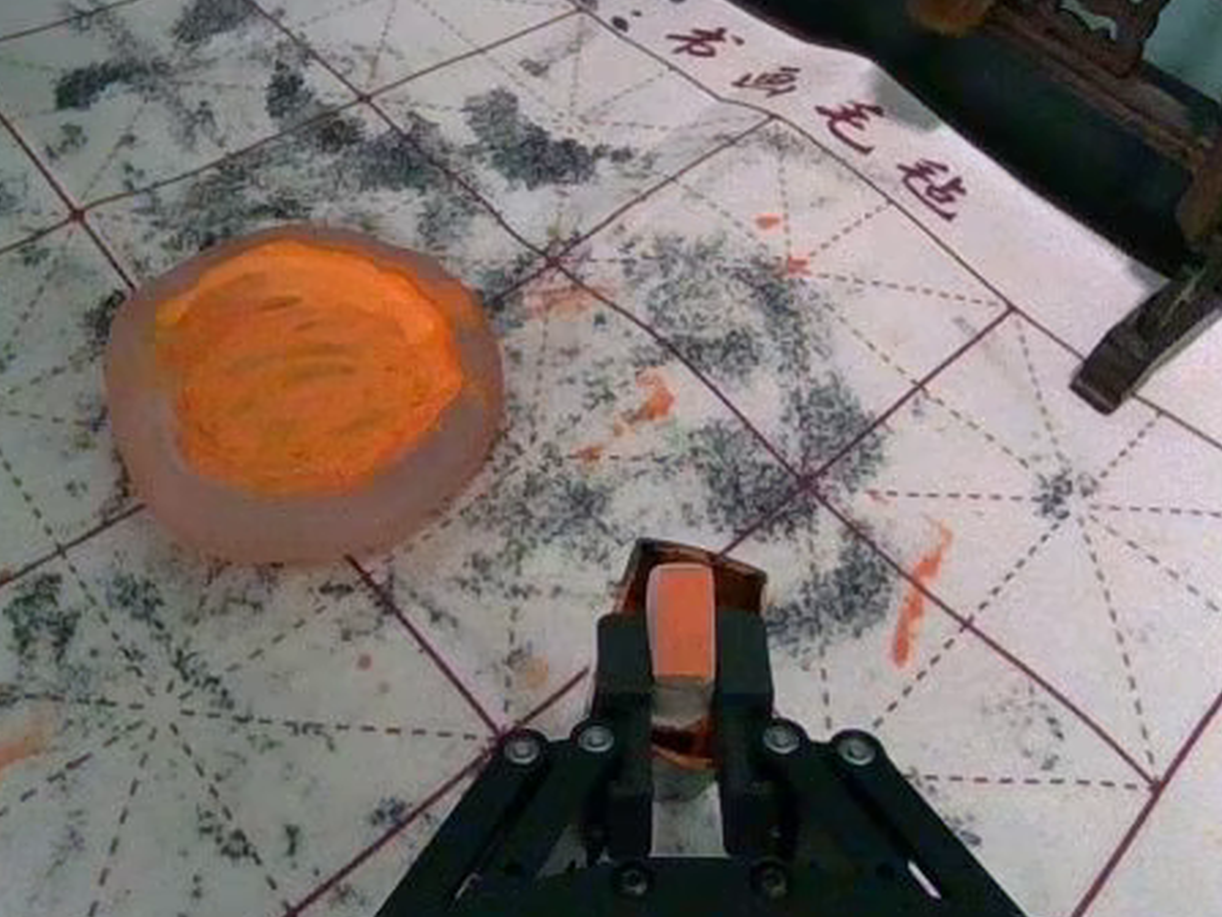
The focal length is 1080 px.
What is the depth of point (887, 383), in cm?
29.6
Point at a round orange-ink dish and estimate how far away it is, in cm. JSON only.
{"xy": [304, 380], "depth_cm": 26.4}
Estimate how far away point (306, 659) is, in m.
0.231
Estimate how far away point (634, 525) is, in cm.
25.8
